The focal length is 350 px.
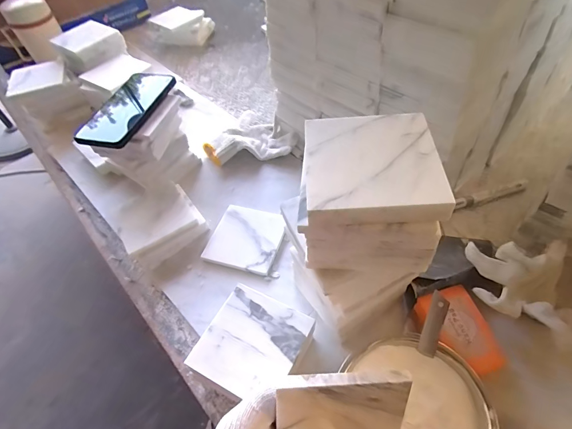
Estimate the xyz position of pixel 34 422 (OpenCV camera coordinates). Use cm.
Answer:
(-84.5, 70.2, 123.2)

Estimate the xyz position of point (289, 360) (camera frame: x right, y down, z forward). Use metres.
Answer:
(0.004, 0.147, 0.352)

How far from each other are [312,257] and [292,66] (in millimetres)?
321

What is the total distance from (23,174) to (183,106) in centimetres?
156.7

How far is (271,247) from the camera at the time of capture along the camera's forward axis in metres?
0.500

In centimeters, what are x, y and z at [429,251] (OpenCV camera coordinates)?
(11.1, 2.9, 26.5)

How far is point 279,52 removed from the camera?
0.503 meters

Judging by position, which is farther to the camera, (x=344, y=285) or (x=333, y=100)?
(x=333, y=100)

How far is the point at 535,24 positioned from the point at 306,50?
0.855 ft

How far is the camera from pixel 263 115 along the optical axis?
73.7 cm

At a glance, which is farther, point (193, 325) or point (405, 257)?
point (193, 325)

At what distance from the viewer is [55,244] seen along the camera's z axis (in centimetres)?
164.0

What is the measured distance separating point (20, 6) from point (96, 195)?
1.786 feet

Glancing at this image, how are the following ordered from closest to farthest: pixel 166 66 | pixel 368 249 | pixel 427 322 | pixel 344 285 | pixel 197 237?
1. pixel 368 249
2. pixel 344 285
3. pixel 427 322
4. pixel 197 237
5. pixel 166 66

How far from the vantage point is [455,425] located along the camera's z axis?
32.7 centimetres

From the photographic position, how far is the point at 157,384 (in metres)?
1.229

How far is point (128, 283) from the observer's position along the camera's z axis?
522 millimetres

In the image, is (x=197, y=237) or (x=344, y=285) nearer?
(x=344, y=285)

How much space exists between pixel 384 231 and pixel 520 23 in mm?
273

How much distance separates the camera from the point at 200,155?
0.663 metres

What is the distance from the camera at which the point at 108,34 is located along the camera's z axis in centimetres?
73.2

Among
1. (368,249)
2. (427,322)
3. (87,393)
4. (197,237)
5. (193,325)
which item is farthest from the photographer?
(87,393)

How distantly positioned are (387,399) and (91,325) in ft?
4.774
